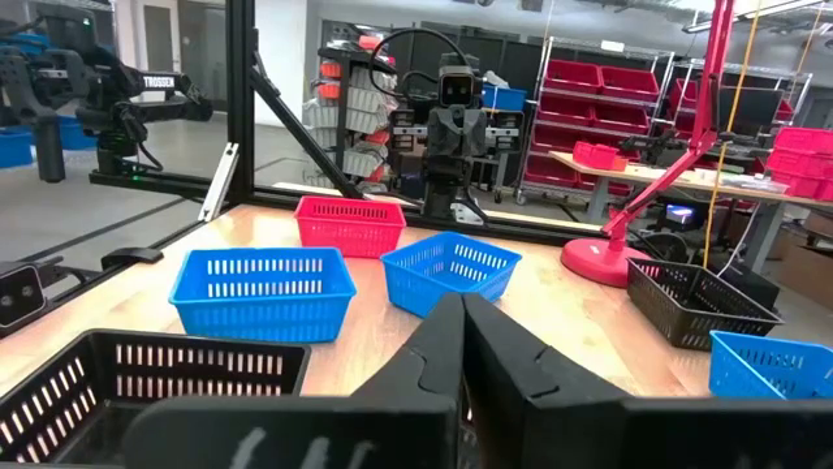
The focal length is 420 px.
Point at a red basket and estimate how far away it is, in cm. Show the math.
Pixel: (352, 226)
Edge pixels: (298, 223), (400, 231)
Size in the image = sqrt((400 - 298)**2 + (231 - 223)**2) = 102 px
Actual size ~ 13.5 cm
Depth = focal length * actual size / size in the image = 420 * 13.5 / 102 = 55.6 cm
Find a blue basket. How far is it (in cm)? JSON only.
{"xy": [253, 301], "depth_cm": 34.6}
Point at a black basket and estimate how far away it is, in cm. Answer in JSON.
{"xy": [683, 314], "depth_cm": 44.4}
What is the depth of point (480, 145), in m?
0.565
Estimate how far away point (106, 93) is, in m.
0.696
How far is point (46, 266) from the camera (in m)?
0.387
